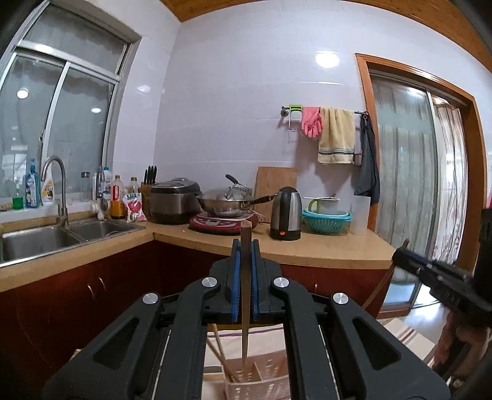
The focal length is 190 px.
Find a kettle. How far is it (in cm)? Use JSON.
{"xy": [287, 214], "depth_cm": 80.4}
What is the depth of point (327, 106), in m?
1.09
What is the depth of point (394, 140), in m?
1.16
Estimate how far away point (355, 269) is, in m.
0.59
